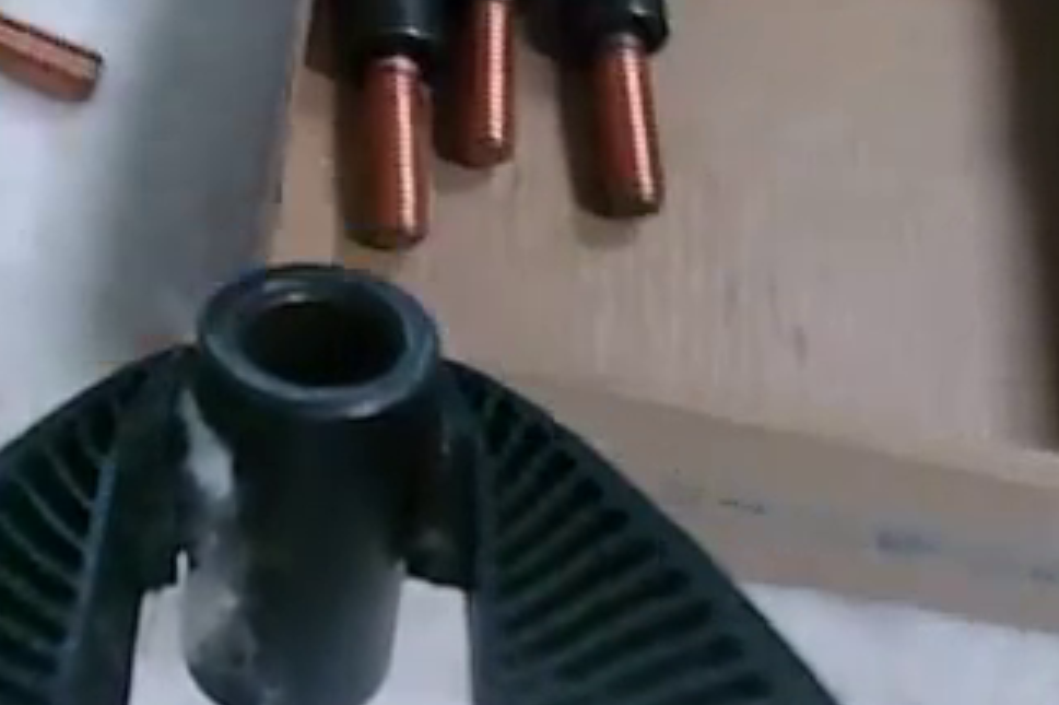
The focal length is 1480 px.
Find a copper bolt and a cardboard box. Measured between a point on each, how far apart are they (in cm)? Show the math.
Copper bolt: pixel (624, 113), depth: about 24.8 cm
Cardboard box: pixel (988, 322), depth: about 25.1 cm
Offset in the image plane: about 7.1 cm
Depth offset = 25.1 - 24.8 = 0.3 cm
Distance = sqrt(offset in the image plane^2 + depth offset^2) = sqrt(7.1^2 + 0.3^2) = 7.1 cm
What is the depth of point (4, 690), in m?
0.091
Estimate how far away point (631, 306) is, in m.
0.241
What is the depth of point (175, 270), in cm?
23.0
